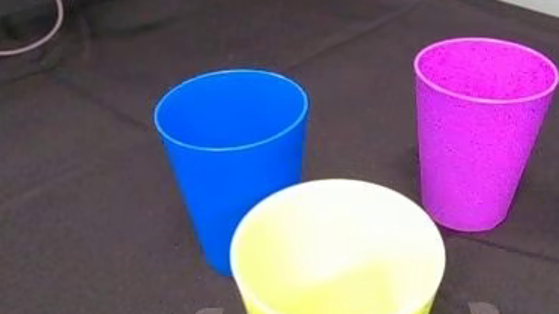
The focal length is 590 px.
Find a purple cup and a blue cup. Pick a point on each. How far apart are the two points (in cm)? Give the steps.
Purple cup: pixel (463, 153), depth ≈ 26.5 cm
Blue cup: pixel (230, 125), depth ≈ 28.4 cm
Offset in the image plane ≈ 10.8 cm
Depth offset = 28.4 - 26.5 = 1.9 cm
Straight-line distance = √(offset in the image plane² + depth offset²) = √(10.8² + 1.9²) = 11.0 cm
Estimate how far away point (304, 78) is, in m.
0.435
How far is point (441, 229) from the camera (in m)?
0.301
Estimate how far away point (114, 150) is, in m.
0.366
